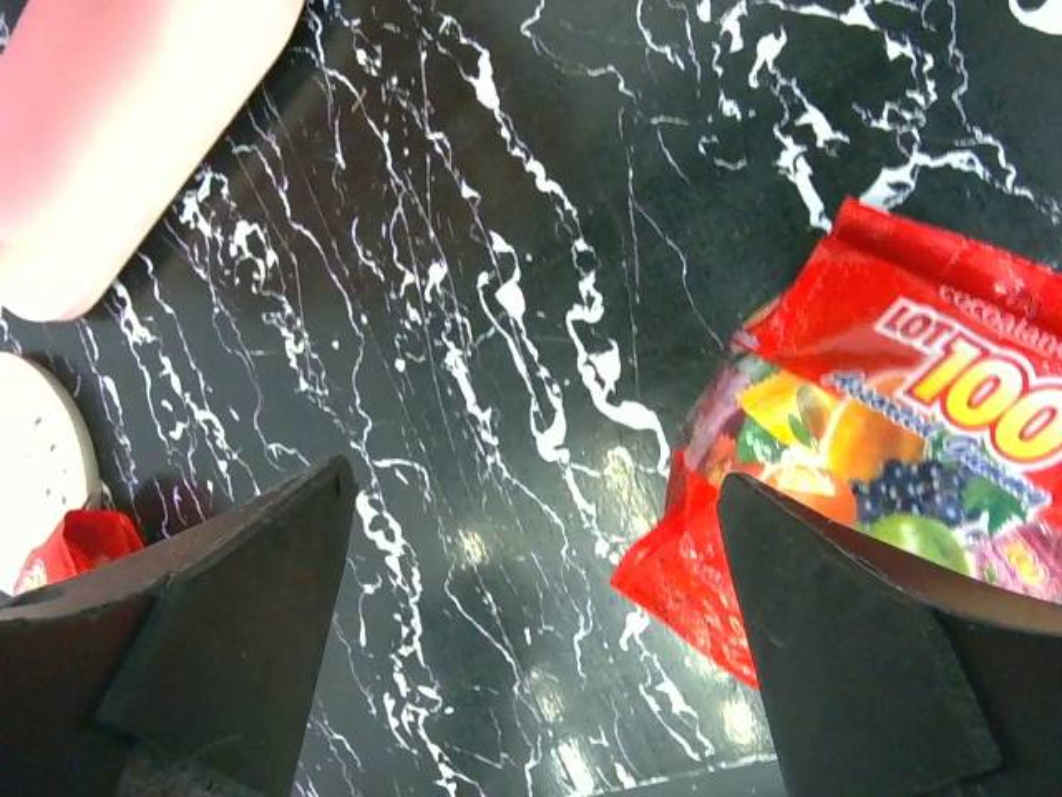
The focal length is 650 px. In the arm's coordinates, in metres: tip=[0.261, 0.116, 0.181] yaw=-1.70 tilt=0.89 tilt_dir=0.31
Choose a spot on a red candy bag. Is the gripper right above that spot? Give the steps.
Red candy bag: pixel (890, 394)
Spot straight below the gripper: (682, 428)
Offset right in the image: about 0.074 m
Offset up in the image: about 0.017 m
Image right, in the arm's axes = (cos(yaw), sin(yaw)) = (cos(-1.70), sin(-1.70)) = (-0.129, -0.992)
Image up, in the arm's axes = (-sin(yaw), cos(yaw)) = (0.992, -0.129)
Move = offset right * image right + offset up * image up = 0.074 * (-0.129, -0.992) + 0.017 * (0.992, -0.129) = (0.007, -0.076) m
New position = tip + move = (0.261, 0.116) + (0.007, -0.076) = (0.268, 0.040) m
Length of the move = sqrt(0.007^2 + (-0.076)^2) = 0.076 m
Lined up (within 0.02 m)? 0.076 >= 0.02, so no
